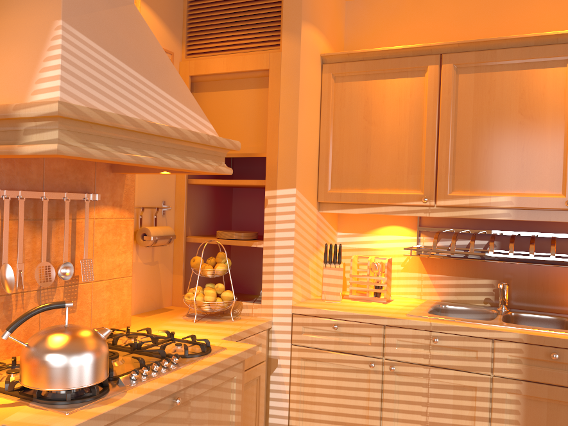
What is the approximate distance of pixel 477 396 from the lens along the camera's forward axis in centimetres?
236

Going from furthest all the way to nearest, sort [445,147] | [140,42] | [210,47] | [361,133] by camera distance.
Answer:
[210,47] > [361,133] > [445,147] > [140,42]

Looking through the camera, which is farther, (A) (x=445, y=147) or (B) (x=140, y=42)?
(A) (x=445, y=147)

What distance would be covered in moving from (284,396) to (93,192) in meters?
1.32

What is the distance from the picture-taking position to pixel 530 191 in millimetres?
2528

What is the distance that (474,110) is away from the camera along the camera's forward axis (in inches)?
104

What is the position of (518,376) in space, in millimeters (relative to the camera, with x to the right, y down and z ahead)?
(934, 654, 2293)

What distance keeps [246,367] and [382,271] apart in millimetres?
871

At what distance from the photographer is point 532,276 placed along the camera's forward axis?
2.82 metres

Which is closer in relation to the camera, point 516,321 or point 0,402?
point 0,402

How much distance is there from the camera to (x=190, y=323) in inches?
103

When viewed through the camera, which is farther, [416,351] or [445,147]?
[445,147]

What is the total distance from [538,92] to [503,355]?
1144mm

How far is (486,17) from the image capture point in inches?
115

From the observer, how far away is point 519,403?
2.30 metres

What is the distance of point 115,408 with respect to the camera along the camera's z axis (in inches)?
60.0

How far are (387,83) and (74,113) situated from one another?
176 cm

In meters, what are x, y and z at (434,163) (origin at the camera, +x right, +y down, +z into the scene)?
(0.71, -0.23, 2.70)

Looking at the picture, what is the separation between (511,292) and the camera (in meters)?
2.86

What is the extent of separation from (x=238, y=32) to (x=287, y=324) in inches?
58.5

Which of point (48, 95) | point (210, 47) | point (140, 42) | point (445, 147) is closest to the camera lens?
point (48, 95)

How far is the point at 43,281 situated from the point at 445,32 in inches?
90.4

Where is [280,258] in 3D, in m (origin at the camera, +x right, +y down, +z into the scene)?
(-0.02, 0.22, 2.74)
